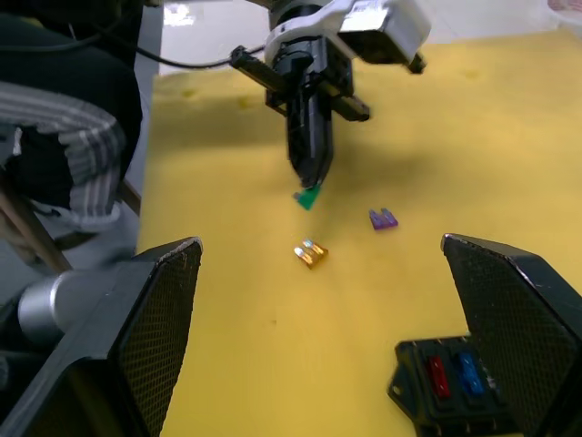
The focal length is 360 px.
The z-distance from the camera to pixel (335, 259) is 0.251 m.
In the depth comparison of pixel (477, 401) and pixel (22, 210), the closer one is pixel (477, 401).
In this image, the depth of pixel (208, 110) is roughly 0.349 m.
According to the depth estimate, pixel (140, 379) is 0.063 m from the camera.
